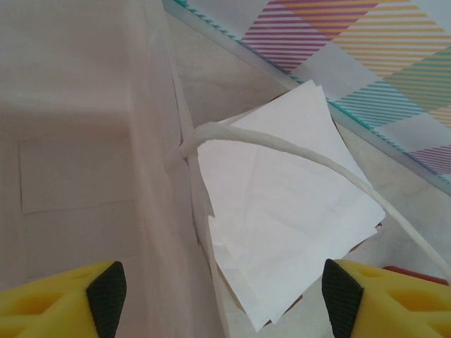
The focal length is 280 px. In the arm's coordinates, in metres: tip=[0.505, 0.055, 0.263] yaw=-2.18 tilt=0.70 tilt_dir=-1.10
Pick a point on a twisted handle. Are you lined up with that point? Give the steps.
Twisted handle: pixel (282, 149)
Where the gripper would land if it went straight down: (145, 231)
Gap right in the picture ≈ 0.140 m
Gap up in the picture ≈ 0.090 m
Picture right, in the arm's axes = (cos(yaw), sin(yaw)) = (cos(-2.18), sin(-2.18)) = (-0.572, -0.820)
Picture up, in the arm's axes = (-sin(yaw), cos(yaw)) = (0.820, -0.572)
Move = gap right × picture right + gap up × picture up = 0.140 × (-0.572, -0.820) + 0.090 × (0.820, -0.572) = (-0.006, -0.166) m
Goal = tip + move = (0.505, 0.055) + (-0.006, -0.166) = (0.499, -0.111) m
Length of the move = √((-0.006)² + (-0.166)²) = 0.166 m
Lined up (within 0.02 m)? 0.166 ≥ 0.02, so no
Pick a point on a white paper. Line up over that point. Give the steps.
White paper: pixel (282, 211)
Where the gripper would land if it went straight down: (145, 231)
Gap right in the picture ≈ 0.138 m
Gap up in the picture ≈ 0.021 m
Picture right, in the arm's axes = (cos(yaw), sin(yaw)) = (cos(-2.18), sin(-2.18)) = (-0.572, -0.820)
Picture up, in the arm's axes = (-sin(yaw), cos(yaw)) = (0.820, -0.572)
Move = gap right × picture right + gap up × picture up = 0.138 × (-0.572, -0.820) + 0.021 × (0.820, -0.572) = (-0.062, -0.125) m
Goal = tip + move = (0.505, 0.055) + (-0.062, -0.125) = (0.443, -0.070) m
Length of the move = √((-0.062)² + (-0.125)²) = 0.140 m
Already lined up (within 0.02 m)? 0.140 ≥ 0.02, so no
